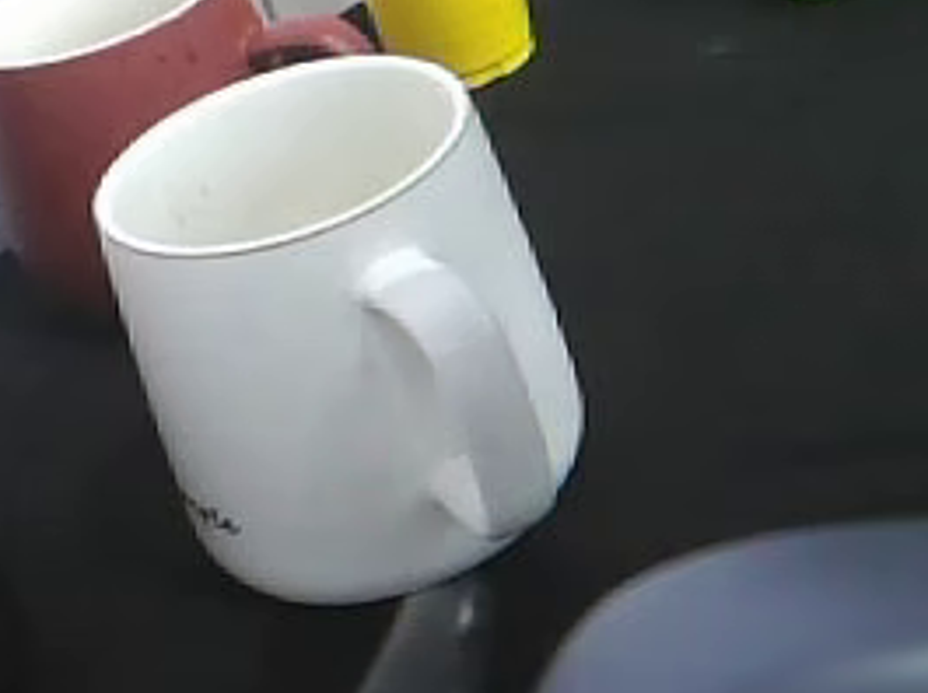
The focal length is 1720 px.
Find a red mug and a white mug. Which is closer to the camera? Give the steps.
Red mug: pixel (138, 61), depth ≈ 45.2 cm
White mug: pixel (327, 278), depth ≈ 32.5 cm
Depths: 32.5 < 45.2
Answer: white mug
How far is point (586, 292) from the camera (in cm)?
43.6
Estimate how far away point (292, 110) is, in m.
0.391
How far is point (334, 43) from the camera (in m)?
0.470
